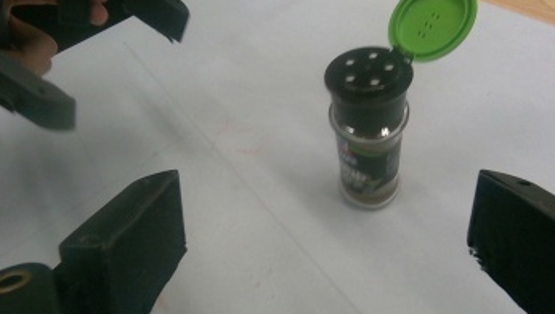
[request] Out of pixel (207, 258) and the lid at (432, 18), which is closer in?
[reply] the lid at (432, 18)
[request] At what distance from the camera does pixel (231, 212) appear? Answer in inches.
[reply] 10.1 inches
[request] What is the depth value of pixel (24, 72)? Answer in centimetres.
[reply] 16.2 centimetres
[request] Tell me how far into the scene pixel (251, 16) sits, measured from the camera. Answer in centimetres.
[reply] 40.9 centimetres
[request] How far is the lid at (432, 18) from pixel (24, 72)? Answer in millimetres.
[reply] 188 millimetres
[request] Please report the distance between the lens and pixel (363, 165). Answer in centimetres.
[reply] 19.6 centimetres
